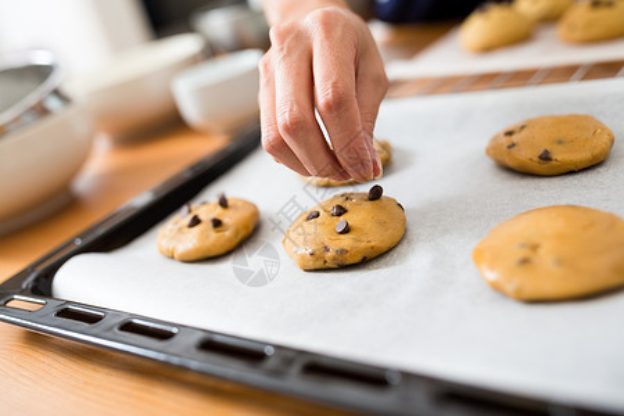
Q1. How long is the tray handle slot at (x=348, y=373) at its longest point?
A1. 39 mm

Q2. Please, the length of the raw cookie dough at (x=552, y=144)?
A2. 72 mm

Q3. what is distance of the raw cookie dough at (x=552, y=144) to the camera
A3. 434 mm

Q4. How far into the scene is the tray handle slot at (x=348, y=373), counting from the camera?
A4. 319 mm

